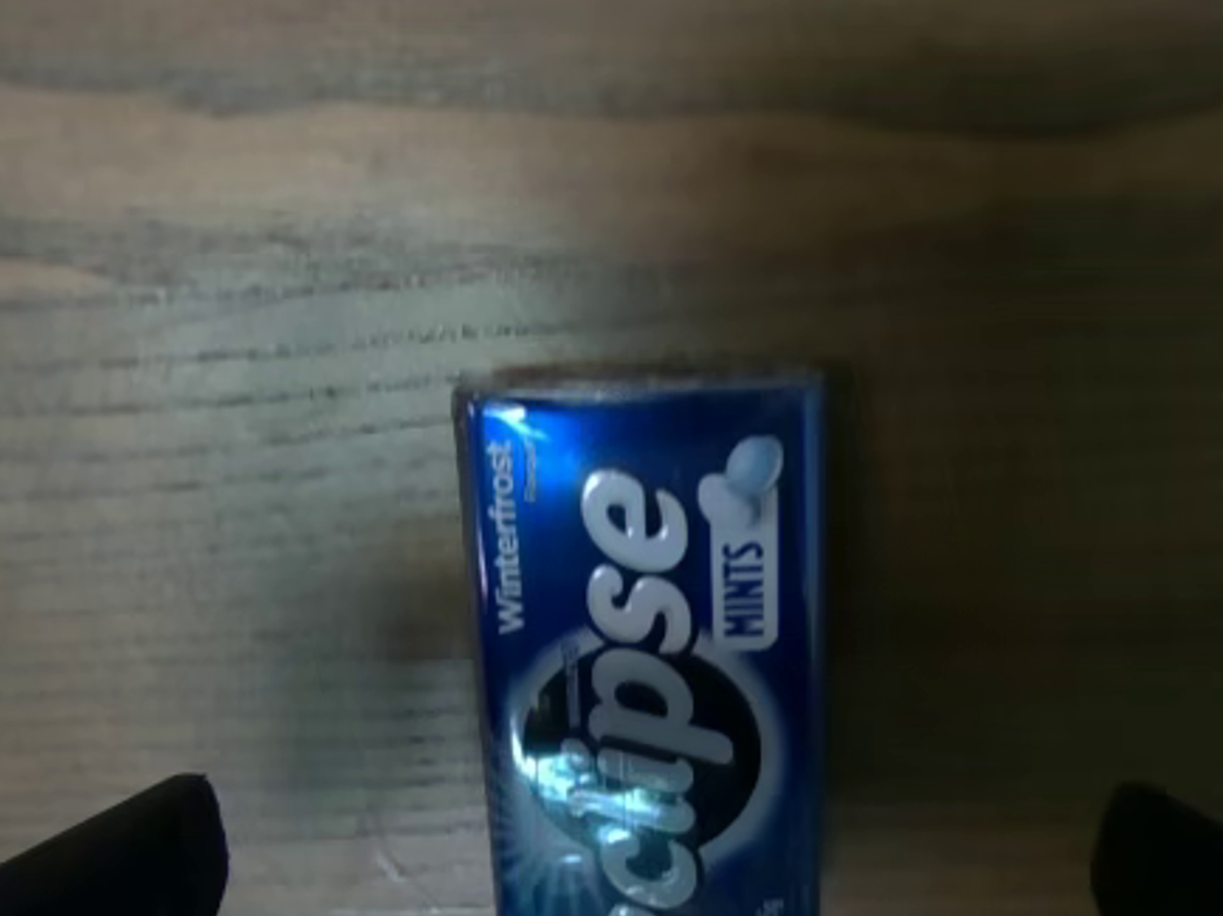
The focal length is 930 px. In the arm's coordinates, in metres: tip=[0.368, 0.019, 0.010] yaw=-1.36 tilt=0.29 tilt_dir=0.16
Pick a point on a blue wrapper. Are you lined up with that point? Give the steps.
Blue wrapper: at (643, 486)
Going straight down, the gripper lands at: (667, 770)
Error right in the image ≈ -0.003 m
Error up in the image ≈ 0.032 m
Image right, in the arm's axes = (cos(yaw), sin(yaw)) = (cos(-1.36), sin(-1.36)) = (0.209, -0.978)
Image up, in the arm's axes = (-sin(yaw), cos(yaw)) = (0.978, 0.209)
Move = error right * image right + error up * image up = -0.003 * (0.209, -0.978) + 0.032 * (0.978, 0.209) = (0.031, 0.010) m
Goal = tip + move = (0.368, 0.019) + (0.031, 0.010) = (0.399, 0.029) m
Distance to move = sqrt(0.031^2 + 0.010^2) = 0.033 m
Lined up (within 0.02 m)? 0.033 >= 0.02, so no
